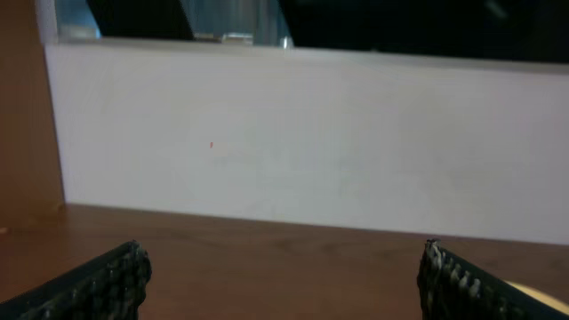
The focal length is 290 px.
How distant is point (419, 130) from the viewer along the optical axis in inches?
23.54

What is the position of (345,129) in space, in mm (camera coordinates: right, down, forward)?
(121, -64, 605)

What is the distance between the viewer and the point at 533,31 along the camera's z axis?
0.581 meters

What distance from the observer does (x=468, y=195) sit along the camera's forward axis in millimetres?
623

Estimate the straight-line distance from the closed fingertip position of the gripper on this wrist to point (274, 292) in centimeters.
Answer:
37.7

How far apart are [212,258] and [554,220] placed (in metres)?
0.728

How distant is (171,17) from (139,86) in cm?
16.0

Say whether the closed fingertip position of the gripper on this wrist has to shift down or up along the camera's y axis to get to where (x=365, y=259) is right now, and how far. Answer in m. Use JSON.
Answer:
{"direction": "down", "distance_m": 0.150}

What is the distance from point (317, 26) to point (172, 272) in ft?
1.765

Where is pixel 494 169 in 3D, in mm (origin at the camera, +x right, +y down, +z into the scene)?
(441, 20, 608)

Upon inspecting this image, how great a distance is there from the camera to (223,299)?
413 millimetres

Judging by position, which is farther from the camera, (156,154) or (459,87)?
(156,154)

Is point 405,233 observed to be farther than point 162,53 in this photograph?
Yes

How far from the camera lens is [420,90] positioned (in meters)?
0.580

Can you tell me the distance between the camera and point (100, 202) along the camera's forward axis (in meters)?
0.677

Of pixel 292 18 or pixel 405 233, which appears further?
pixel 405 233

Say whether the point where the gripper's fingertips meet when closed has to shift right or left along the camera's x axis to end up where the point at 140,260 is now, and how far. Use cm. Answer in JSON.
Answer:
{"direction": "left", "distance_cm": 4.7}

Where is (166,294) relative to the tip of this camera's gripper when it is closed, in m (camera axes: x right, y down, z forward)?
(-0.173, 0.161, 0.318)

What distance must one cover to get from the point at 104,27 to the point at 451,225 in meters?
0.869

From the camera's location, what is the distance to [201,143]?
631 millimetres

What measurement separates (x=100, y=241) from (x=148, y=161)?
190 millimetres

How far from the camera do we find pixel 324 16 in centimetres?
59.1

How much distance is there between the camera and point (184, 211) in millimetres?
669

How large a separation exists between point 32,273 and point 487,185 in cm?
85.0

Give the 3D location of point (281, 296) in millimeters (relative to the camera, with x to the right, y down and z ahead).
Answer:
(-9, 201, 424)
